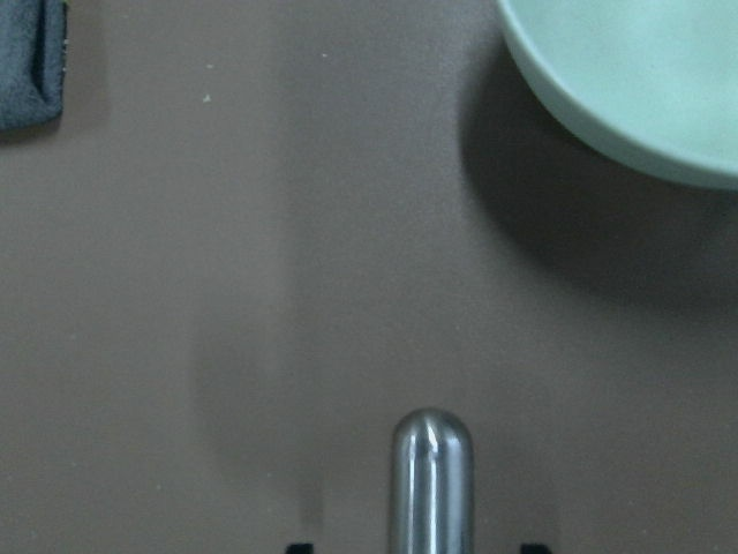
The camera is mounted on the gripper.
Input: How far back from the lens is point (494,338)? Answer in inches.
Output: 6.7 in
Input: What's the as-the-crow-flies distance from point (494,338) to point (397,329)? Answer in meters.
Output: 0.031 m
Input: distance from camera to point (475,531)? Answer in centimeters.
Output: 16.4 cm
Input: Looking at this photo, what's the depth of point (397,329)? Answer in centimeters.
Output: 17.7 cm
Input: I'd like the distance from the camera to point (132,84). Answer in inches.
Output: 8.1 in
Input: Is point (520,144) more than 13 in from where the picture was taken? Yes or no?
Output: no
